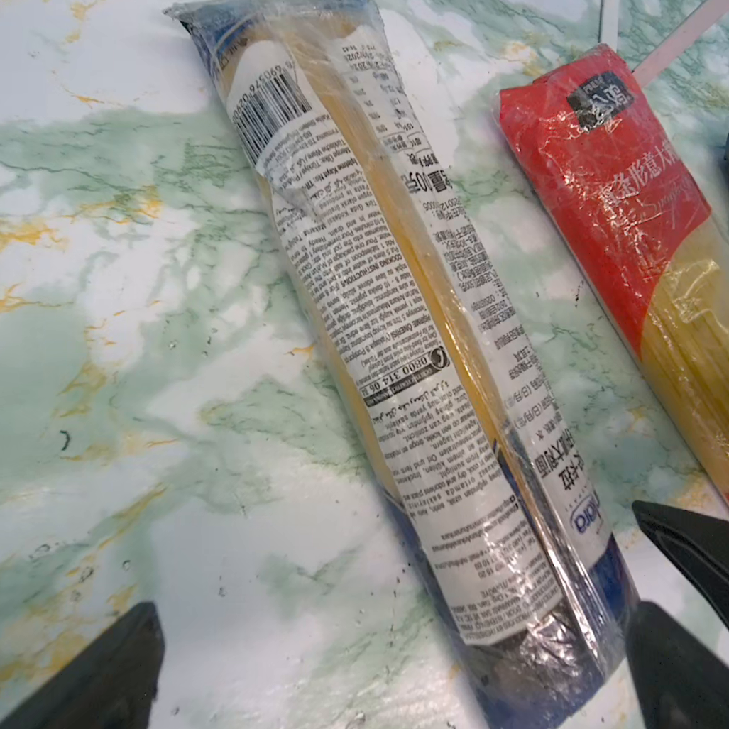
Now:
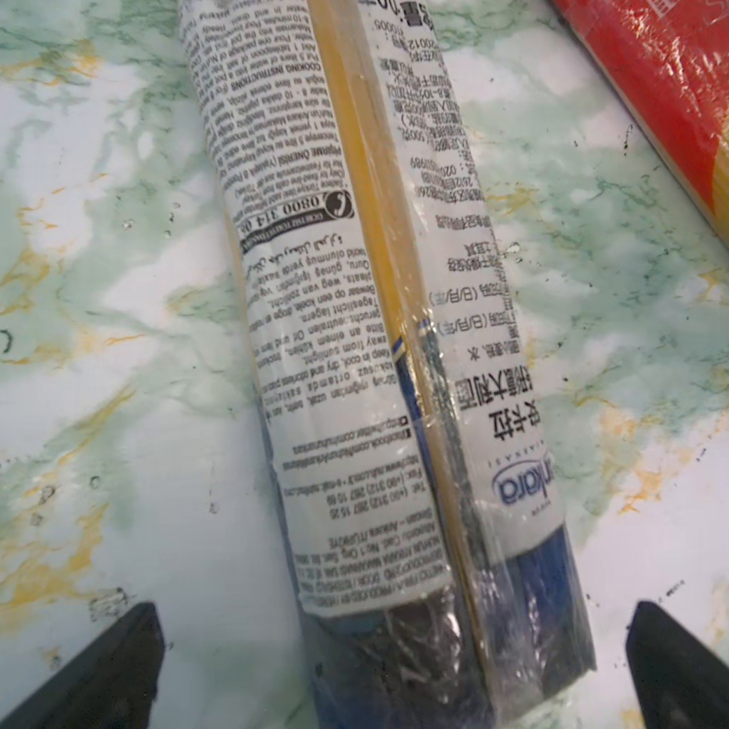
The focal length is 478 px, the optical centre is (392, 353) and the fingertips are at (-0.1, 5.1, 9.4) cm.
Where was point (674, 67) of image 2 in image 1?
[617, 248]
